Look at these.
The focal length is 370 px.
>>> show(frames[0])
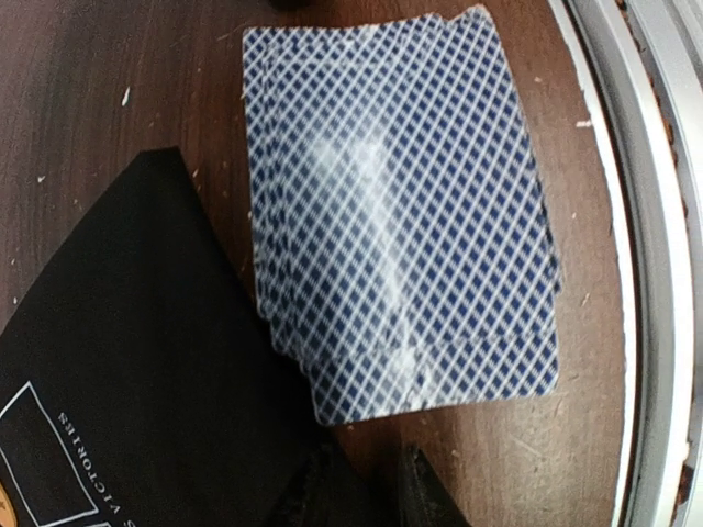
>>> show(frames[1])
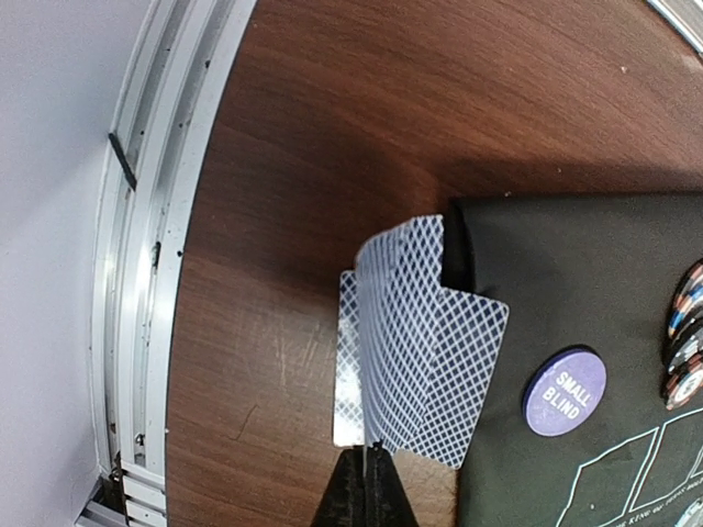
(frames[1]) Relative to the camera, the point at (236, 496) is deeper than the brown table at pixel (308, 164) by 4.4 cm.
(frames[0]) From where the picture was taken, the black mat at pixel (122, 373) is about 11.2 cm away.
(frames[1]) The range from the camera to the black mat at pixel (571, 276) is 13.1 cm.
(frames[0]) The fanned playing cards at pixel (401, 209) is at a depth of 8.4 cm.
